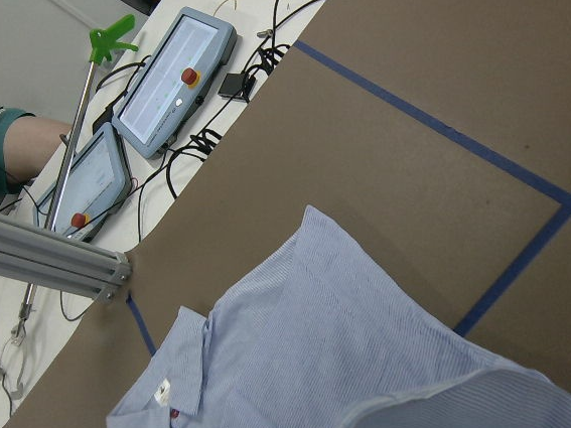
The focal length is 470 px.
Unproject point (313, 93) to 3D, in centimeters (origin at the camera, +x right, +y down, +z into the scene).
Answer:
(3.4, -14.4, 55.6)

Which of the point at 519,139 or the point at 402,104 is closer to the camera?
the point at 519,139

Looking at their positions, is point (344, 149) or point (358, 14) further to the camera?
point (358, 14)

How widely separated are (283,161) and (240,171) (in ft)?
0.22

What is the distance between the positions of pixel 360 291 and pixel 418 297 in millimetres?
52

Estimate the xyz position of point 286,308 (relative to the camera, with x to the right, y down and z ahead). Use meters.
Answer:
(0.001, 0.094, 0.461)

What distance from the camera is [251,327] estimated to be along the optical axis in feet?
1.58

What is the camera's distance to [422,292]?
387 millimetres

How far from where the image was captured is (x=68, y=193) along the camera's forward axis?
101.7cm

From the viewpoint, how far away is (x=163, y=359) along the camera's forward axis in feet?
1.79

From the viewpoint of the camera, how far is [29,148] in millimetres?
1256

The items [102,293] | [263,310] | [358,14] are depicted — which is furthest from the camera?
[102,293]

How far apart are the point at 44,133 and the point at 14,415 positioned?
80.5 cm

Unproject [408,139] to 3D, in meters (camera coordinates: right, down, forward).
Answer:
(0.120, -0.073, 0.451)

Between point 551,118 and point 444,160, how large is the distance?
9.0cm

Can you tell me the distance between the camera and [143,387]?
54.9 centimetres

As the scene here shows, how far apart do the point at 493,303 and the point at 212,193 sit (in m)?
0.37

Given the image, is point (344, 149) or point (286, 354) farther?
point (344, 149)

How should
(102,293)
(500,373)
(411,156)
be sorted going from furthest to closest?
1. (102,293)
2. (411,156)
3. (500,373)

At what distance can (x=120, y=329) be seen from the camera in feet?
2.02

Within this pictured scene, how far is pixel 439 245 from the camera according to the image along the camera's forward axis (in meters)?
0.39

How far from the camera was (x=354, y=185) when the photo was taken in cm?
46.9

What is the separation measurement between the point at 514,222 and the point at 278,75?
0.36m
